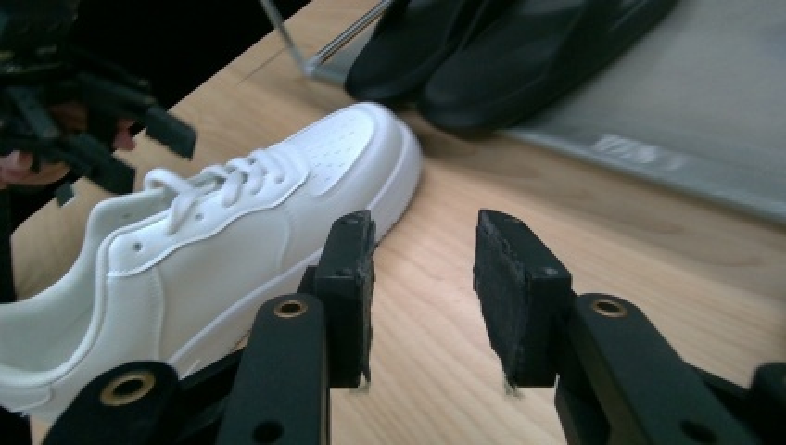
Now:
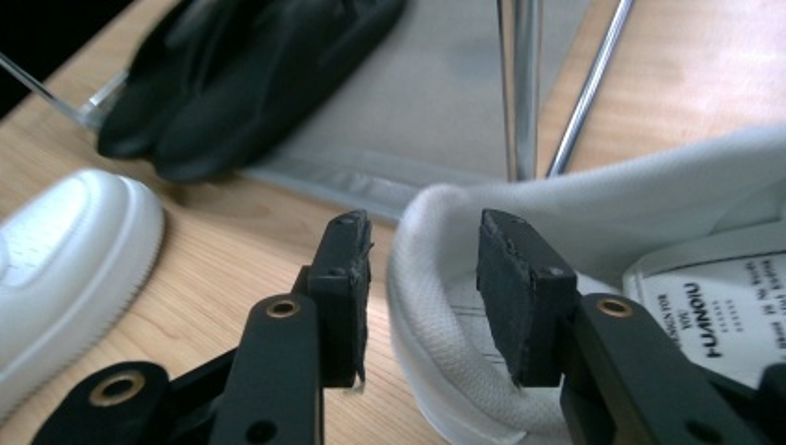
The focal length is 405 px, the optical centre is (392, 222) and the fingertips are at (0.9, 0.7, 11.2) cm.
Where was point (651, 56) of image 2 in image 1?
out of view
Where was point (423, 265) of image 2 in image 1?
out of view
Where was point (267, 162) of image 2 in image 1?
[536, 125]
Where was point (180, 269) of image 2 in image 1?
[436, 216]
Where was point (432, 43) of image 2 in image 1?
[733, 25]
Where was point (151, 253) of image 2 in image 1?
[410, 193]
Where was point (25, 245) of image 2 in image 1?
[320, 160]
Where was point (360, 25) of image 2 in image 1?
out of view
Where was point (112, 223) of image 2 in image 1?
[391, 154]
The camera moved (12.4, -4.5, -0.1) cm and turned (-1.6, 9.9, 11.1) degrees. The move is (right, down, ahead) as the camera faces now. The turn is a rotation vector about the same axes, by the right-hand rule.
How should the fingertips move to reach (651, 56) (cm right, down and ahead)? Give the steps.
Same point in image 1: out of view, so can't triangulate
Depth ~ 24.2 cm
Right of the camera ~ 15.7 cm
Down from the camera ~ -10.0 cm
Offset = (right, down, depth) - fingertips = (15.7, -10.0, 24.2) - (0.9, 0.7, 11.2) = (14.8, -10.7, 13.0) cm
If I closed now, would that point be between the fingertips? no
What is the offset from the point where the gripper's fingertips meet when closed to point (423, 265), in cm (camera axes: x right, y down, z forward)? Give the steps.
Same point in image 1: out of view, so can't triangulate
Depth ~ 9.6 cm
Right of the camera = (x - centre x) * depth / focal length = (423 - 392) * 9.6 / 405 = 0.7 cm
Down from the camera = (y - centre y) * depth / focal length = (265 - 222) * 9.6 / 405 = 1.0 cm
Offset = (right, down, depth) - fingertips = (0.7, 1.0, 9.6) - (0.9, 0.7, 11.2) = (-0.2, 0.3, -1.6) cm
If I closed now, would that point be between the fingertips? yes
